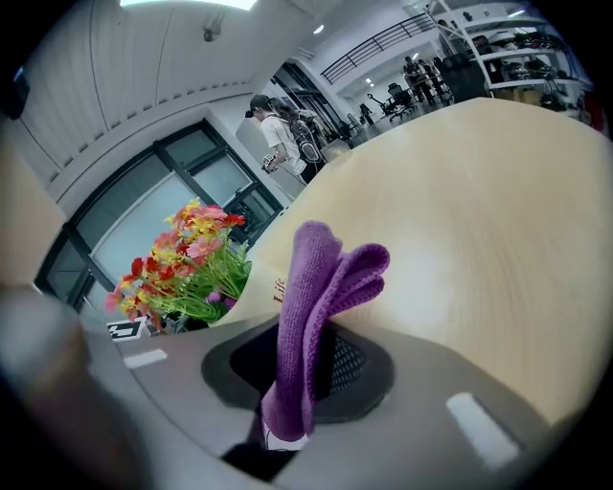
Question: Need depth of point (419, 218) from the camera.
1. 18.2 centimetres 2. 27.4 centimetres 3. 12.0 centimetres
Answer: 1. 18.2 centimetres

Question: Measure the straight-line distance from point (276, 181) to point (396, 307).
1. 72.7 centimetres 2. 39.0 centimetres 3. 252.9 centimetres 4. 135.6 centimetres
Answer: 3. 252.9 centimetres

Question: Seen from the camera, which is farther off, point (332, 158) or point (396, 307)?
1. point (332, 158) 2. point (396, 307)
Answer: 1. point (332, 158)

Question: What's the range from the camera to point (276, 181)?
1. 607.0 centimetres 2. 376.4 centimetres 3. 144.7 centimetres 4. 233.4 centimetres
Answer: 4. 233.4 centimetres

